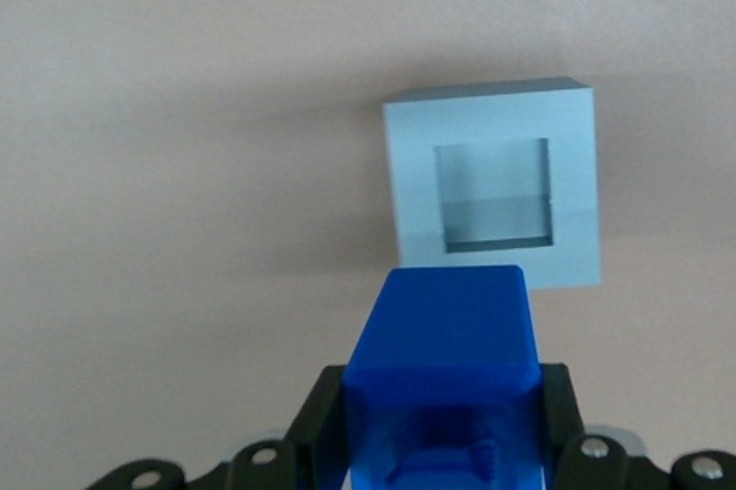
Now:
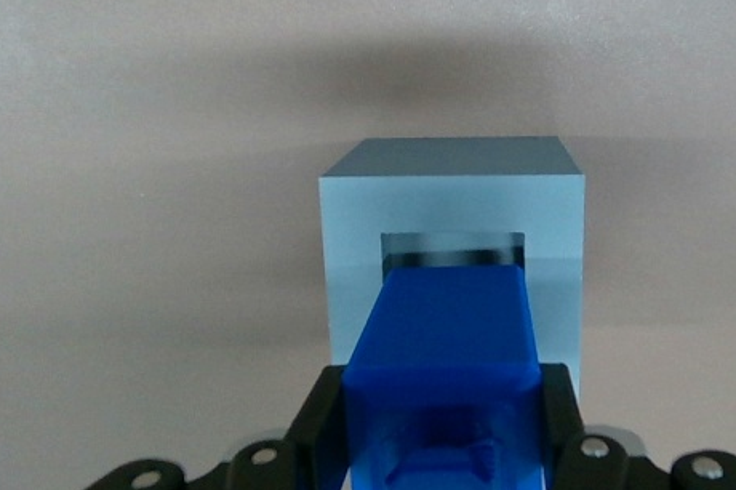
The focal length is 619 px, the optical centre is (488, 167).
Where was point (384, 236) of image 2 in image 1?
[437, 148]
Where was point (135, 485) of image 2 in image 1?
on the gripper
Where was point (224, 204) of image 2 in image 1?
[291, 154]
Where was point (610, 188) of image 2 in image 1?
[614, 118]
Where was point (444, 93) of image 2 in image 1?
[470, 47]
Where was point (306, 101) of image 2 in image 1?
[355, 61]
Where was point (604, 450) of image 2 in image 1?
on the gripper
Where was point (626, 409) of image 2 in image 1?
[641, 310]
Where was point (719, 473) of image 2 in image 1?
on the gripper
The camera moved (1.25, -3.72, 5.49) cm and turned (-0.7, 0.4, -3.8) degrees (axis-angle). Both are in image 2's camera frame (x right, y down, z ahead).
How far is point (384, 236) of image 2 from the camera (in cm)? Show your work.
Match in image 1: (437, 148)
Lens distortion: small
Corrected for the turn = (437, 148) rotated by (0.7, -0.4, 3.8) degrees = (434, 137)
Disparity in y = 137 − 236 = -99 px
Pixels from centre = 137 − 167 = -30 px
Depth = (focal length × move down − pixels from centre × move ahead) / disparity = (619 × (-3.72) − (-30) × 5.49) / (-99) = (-2302.68 − (-164.7)) / (-99) = -2137.98 / (-99) = 21.6 cm
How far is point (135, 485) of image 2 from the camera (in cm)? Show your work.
Match in image 1: it moves with the camera, so can't triangulate
Depth by eye ≈ 9.8 cm
